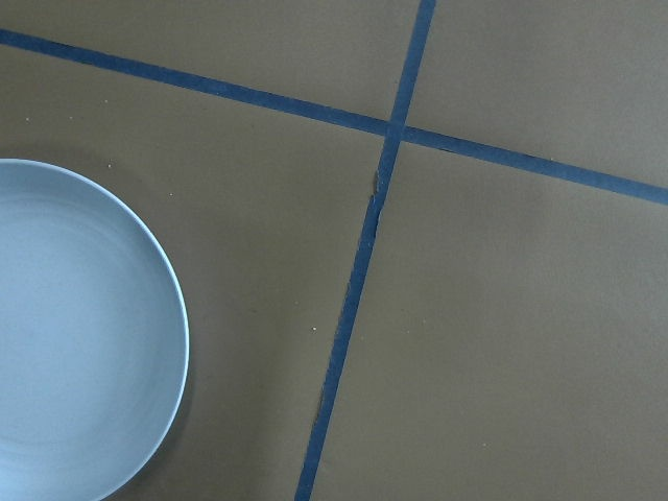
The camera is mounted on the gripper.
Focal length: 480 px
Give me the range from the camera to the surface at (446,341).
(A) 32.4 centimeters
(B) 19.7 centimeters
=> (A)
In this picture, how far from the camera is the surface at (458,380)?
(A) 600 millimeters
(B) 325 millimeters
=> (B)
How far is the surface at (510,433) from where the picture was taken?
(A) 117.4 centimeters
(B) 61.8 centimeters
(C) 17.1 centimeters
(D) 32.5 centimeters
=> (D)
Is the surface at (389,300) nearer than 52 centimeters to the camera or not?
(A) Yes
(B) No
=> (A)
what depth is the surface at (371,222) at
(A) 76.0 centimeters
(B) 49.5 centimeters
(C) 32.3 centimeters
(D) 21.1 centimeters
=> (C)
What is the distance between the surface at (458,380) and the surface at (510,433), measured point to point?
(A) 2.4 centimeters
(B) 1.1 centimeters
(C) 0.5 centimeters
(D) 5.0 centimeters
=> (D)
